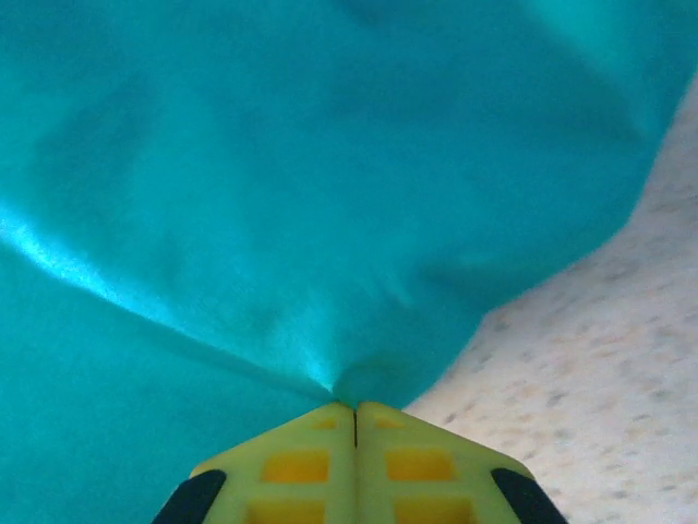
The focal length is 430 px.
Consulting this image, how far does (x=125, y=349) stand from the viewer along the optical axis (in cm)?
12.6

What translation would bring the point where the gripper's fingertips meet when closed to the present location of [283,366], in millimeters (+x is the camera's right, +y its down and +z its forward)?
(-20, -7, 26)

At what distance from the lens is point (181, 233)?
0.407 feet

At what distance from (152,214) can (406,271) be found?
7.6 cm

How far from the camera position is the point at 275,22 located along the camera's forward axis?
12.3 centimetres

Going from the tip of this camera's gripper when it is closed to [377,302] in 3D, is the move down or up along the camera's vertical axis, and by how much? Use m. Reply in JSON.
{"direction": "up", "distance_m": 0.025}

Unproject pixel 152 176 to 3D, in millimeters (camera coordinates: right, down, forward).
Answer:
(-59, -27, 126)

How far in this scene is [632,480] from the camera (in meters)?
0.108

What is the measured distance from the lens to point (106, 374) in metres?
0.126

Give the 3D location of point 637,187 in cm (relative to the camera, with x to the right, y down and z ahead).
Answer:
(7.5, -2.1, 11.1)

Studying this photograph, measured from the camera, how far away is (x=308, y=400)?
4.69 inches

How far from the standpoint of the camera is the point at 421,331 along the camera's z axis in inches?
4.50

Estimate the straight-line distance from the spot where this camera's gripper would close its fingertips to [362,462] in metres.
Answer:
0.028

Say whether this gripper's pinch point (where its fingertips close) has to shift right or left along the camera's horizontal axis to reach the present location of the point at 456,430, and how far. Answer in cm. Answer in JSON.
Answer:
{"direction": "right", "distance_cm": 2.7}

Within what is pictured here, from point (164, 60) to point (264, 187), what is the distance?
0.166 feet

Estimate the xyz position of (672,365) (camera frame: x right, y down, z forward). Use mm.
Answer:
(83, 25, 109)

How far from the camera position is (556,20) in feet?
0.365

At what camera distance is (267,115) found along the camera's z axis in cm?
12.4

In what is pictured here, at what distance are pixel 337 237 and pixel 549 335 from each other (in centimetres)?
6.3

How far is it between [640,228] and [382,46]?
8.6cm

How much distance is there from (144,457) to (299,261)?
7.5cm

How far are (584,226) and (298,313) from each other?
7.9 centimetres
